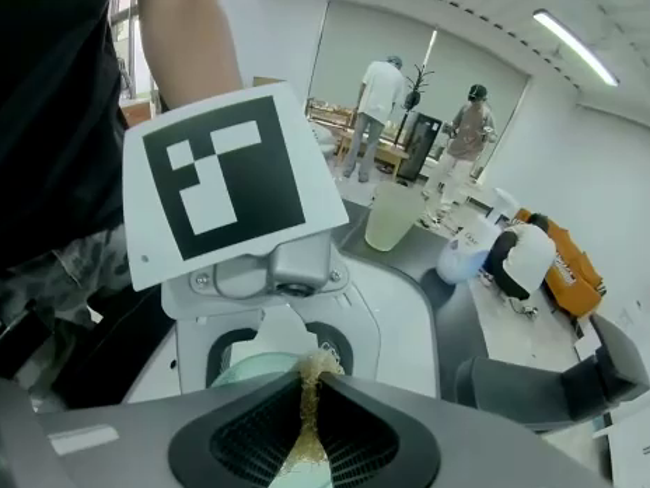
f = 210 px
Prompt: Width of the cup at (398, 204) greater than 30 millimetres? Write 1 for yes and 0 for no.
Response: 1

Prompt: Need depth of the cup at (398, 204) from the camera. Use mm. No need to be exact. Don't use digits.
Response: three hundred two millimetres

